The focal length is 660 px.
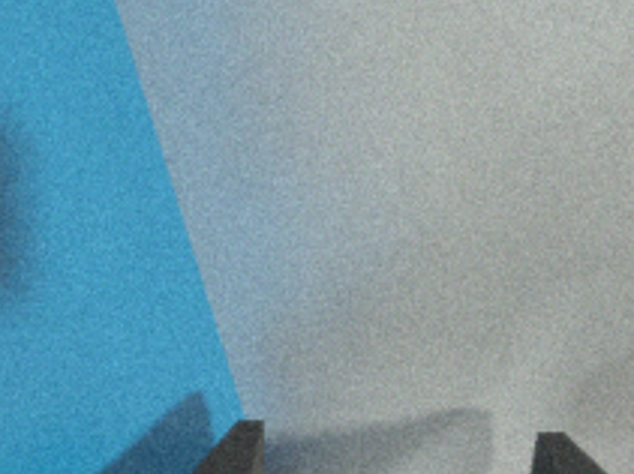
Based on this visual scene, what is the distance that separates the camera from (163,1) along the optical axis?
4.87 inches

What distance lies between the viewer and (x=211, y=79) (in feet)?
0.41

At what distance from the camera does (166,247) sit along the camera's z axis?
5.06 inches

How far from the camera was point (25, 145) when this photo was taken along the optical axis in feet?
0.34

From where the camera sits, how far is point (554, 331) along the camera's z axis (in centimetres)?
11.1

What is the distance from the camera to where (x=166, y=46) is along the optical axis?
0.413ft

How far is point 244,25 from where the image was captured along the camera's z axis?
11.9cm
